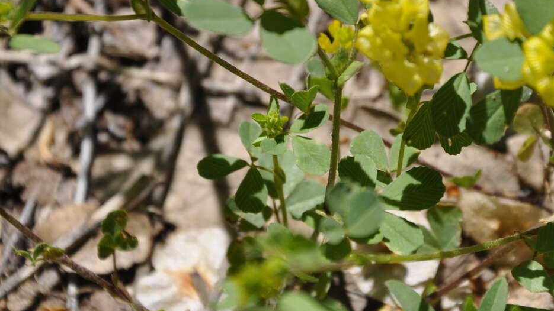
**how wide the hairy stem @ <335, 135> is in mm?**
~1 millimeter

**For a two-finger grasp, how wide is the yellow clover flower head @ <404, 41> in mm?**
~11 millimeters

